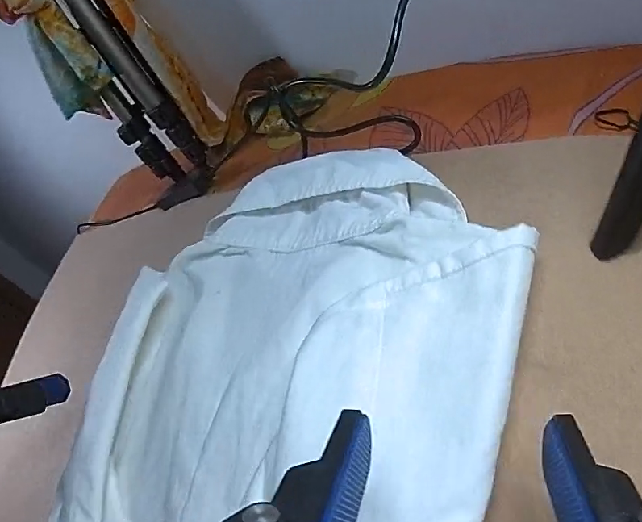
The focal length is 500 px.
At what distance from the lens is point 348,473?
0.338 ft

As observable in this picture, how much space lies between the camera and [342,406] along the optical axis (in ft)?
0.510

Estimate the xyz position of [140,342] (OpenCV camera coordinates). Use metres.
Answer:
(-0.105, 0.044, 0.273)

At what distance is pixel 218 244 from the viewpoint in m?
0.287

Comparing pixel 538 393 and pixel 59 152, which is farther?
pixel 59 152

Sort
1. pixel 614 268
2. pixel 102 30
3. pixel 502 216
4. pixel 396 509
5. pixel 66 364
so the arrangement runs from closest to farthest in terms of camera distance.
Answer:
pixel 396 509
pixel 614 268
pixel 502 216
pixel 102 30
pixel 66 364

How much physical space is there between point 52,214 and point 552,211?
1013mm

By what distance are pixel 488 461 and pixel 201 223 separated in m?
0.276

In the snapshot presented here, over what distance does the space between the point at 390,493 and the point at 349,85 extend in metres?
0.285

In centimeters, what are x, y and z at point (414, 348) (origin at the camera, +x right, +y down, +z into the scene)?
(2.9, 2.7, 15.4)

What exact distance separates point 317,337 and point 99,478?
0.520ft

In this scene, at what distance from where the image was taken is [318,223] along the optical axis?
0.799 ft

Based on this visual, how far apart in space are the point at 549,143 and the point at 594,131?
0.071ft

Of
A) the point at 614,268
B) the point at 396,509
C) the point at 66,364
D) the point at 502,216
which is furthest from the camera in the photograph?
the point at 66,364

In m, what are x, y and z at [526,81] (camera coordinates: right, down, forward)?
(0.105, -0.099, 0.240)

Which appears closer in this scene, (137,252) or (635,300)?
(635,300)

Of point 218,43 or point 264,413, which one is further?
point 218,43

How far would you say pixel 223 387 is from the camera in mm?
223

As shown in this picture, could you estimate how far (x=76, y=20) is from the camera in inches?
12.43

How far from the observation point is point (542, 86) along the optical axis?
23.0cm

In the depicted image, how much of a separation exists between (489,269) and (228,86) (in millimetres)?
312

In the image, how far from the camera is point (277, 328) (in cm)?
22.0

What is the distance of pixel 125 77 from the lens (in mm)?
351
